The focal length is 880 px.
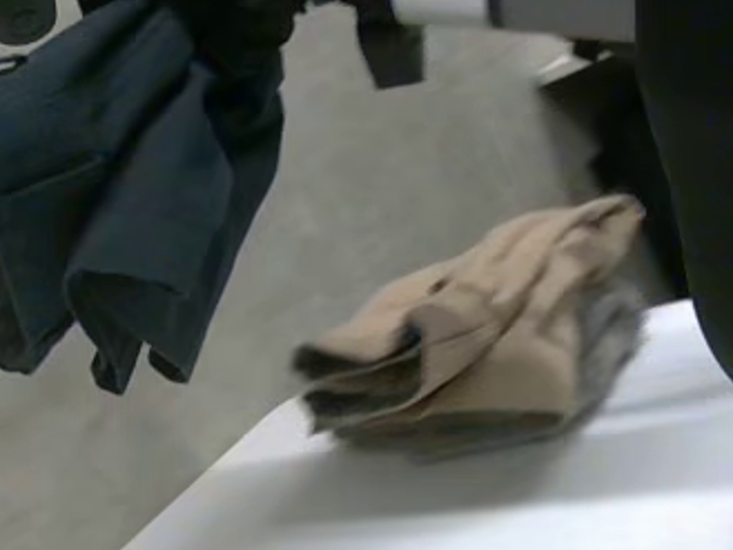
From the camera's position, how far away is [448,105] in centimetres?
145.2

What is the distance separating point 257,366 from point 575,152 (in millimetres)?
1052

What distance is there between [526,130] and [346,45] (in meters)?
0.510

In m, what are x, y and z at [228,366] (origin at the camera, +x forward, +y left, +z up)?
(0.940, 0.151, -0.099)

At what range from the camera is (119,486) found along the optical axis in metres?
0.797

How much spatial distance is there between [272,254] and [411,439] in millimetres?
417

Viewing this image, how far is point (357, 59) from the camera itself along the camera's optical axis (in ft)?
4.190

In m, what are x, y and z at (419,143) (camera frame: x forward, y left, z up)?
(1.357, -0.079, 0.200)

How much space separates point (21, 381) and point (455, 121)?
90.6 cm

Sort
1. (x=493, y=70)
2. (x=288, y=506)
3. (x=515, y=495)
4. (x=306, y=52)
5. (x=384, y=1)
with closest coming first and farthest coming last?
(x=384, y=1), (x=515, y=495), (x=288, y=506), (x=306, y=52), (x=493, y=70)

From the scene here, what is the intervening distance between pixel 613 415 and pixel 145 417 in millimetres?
453

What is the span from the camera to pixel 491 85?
158.5 centimetres

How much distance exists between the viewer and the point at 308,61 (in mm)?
1185

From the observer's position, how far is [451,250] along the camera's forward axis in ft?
4.437

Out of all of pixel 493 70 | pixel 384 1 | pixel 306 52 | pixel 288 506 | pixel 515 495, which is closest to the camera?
pixel 384 1

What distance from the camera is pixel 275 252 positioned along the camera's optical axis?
104.3 centimetres

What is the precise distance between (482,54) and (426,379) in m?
1.126

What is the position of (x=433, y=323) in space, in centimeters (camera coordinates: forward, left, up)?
(56.8, -4.2, -3.2)

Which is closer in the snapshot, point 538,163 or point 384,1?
point 384,1

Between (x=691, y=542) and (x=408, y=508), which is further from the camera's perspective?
(x=408, y=508)

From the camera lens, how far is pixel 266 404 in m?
0.971

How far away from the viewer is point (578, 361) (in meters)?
0.591
